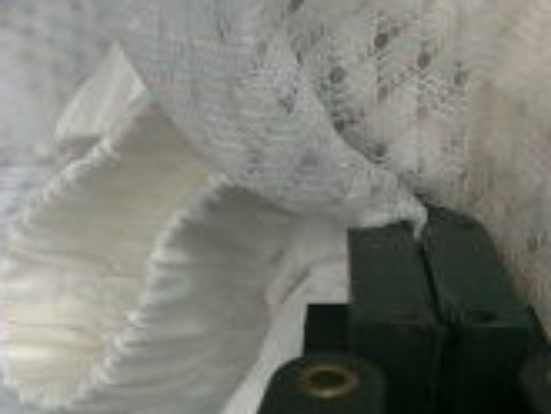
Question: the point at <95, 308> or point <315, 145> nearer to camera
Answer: Between the point at <95, 308> and point <315, 145>, the one that comes first in depth is point <315, 145>.

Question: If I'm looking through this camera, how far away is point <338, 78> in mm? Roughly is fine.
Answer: The z-distance from the camera to point <338, 78> is 114 mm.

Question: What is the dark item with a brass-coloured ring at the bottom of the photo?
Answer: A gripper

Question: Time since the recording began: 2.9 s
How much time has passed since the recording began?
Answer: 2.9 seconds have passed.

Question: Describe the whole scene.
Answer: Pale, lacy fabric with a pattern of small holes fills the upper part of the view, and its edge is held between two dark jaws at the lower right. On the left is a smoother white or cream cloth with a puckered, gathered edge. The image is close up and somewhat blurry.

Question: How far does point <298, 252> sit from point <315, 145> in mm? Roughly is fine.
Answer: distance from point <315, 145> to point <298, 252> is roughly 60 mm

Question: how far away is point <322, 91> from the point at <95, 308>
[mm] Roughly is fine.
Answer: Point <322, 91> lies at a distance from the point at <95, 308> of about 95 mm.

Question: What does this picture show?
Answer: A dark gripper is pinching a piece of white openwork fabric, with some gathered white cloth beside it.

